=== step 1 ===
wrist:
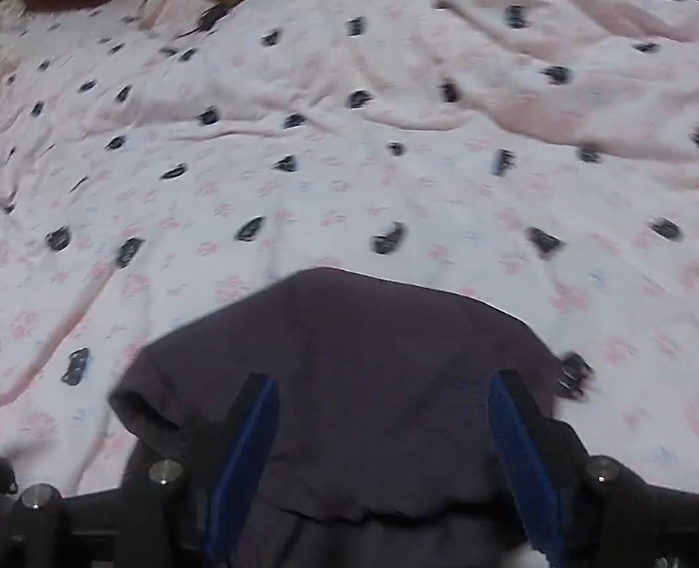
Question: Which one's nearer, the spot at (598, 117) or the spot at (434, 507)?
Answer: spot at (434, 507)

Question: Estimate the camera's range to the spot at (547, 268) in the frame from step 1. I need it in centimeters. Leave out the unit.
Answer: 30.4

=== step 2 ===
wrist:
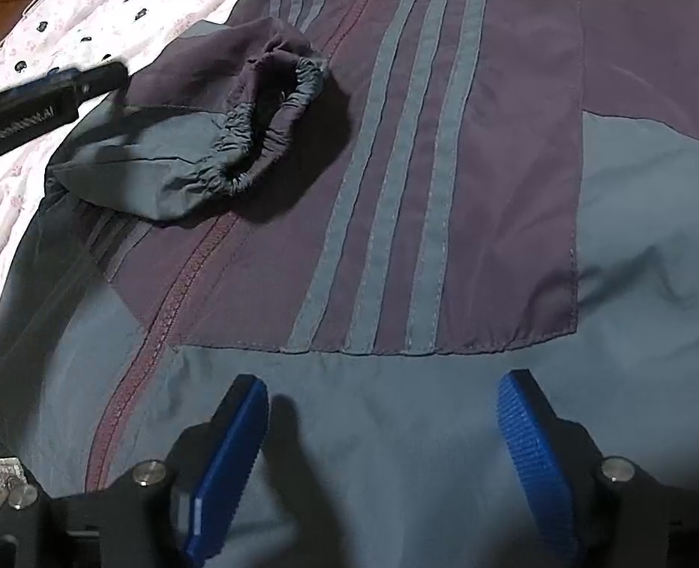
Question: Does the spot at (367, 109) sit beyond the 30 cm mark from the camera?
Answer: nope

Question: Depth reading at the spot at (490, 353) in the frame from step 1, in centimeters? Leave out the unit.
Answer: 23.2

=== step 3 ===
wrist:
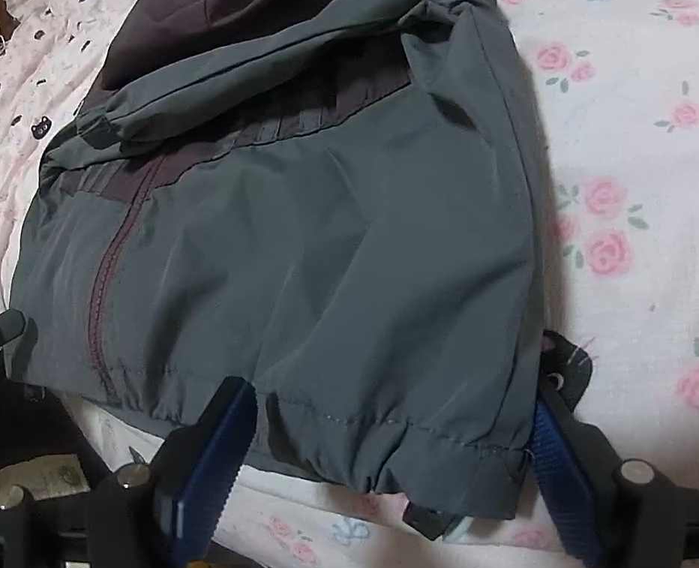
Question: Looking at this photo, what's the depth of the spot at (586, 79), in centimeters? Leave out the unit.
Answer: 12.4

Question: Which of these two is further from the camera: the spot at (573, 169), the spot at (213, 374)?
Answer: spot at (213, 374)

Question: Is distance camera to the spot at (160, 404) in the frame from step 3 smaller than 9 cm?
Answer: nope

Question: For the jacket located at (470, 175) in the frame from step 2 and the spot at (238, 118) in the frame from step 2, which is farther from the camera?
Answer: spot at (238, 118) in the frame from step 2

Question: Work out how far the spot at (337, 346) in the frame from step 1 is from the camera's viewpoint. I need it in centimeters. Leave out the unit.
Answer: 24.9

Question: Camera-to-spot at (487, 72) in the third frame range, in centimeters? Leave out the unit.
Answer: 11.9

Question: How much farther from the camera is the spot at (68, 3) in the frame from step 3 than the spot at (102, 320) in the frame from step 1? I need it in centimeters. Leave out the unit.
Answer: 53.3

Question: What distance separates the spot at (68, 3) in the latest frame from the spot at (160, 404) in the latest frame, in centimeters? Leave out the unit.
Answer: 122.2

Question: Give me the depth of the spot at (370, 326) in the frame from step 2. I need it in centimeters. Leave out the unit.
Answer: 14.0

